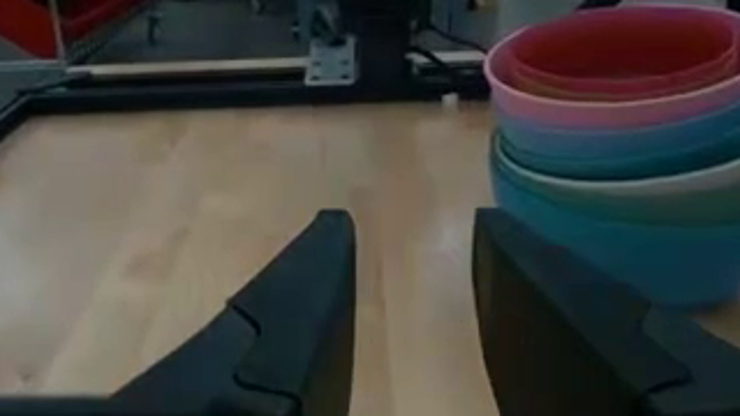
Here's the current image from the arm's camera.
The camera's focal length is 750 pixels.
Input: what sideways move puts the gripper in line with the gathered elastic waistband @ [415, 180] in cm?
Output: This photo doesn't show any gathered elastic waistband.
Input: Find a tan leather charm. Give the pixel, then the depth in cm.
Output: No tan leather charm in view, so I can't say.
